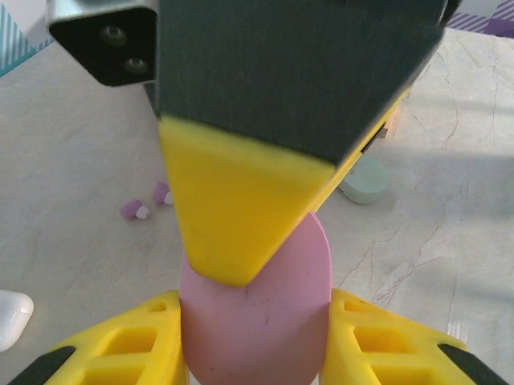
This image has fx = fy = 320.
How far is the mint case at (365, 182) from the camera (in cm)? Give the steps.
Physical span ≈ 4.4 cm
Opposite edges: (352, 201), (380, 163)
Apparent span = √((380 − 352)² + (201 − 163)²) = 47 px
Distance = focal length × physical span / apparent span = 320 × 4.4 / 47 = 30.0 cm
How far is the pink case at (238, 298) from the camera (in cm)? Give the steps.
Physical span ≈ 3.8 cm
Opposite edges: (180, 298), (330, 298)
Apparent span = 330 − 180 = 150 px
Distance = focal length × physical span / apparent span = 320 × 3.8 / 150 = 8.1 cm
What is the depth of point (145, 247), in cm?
28.6
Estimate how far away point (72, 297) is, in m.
0.26
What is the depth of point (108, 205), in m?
0.31
